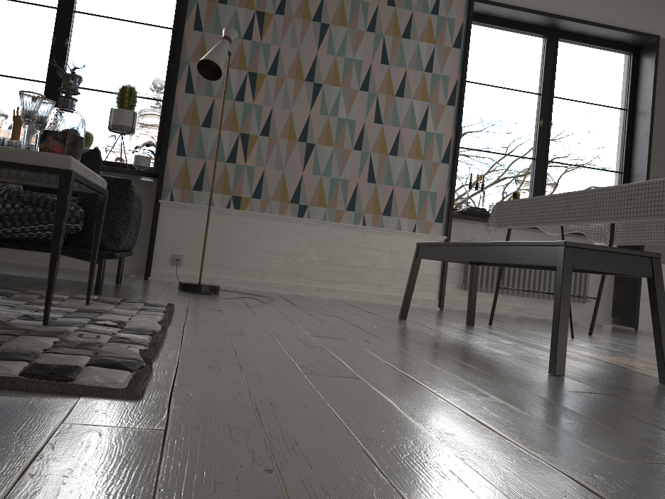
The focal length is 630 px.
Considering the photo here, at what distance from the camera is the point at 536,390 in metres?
1.80

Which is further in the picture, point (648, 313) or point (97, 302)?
point (648, 313)

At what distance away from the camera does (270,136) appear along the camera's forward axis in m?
4.86

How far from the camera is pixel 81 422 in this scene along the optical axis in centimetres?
100

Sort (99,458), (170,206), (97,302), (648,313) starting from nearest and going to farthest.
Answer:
(99,458)
(97,302)
(170,206)
(648,313)

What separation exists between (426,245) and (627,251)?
4.56 ft

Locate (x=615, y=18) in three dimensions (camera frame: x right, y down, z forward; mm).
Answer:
(2511, -2052, 5489)

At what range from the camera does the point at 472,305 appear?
149 inches

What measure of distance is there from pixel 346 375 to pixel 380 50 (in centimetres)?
390

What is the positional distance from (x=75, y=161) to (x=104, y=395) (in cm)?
92

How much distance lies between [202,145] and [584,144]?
3954 centimetres

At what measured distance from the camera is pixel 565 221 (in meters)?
3.23

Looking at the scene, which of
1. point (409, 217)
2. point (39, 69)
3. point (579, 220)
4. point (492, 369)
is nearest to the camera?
point (492, 369)

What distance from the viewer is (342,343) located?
2321 millimetres

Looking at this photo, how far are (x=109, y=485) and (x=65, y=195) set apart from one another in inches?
47.6

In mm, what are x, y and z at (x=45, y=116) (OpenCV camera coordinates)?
(-993, -459, 2143)

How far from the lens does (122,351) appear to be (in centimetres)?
150

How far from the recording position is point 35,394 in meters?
1.13

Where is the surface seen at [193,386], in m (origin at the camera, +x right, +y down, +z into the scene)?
(-0.29, 0.29, 1.34)

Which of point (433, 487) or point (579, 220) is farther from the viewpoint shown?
point (579, 220)

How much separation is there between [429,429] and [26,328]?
111 centimetres

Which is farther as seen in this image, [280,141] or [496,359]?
[280,141]

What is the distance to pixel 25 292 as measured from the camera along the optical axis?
260 centimetres
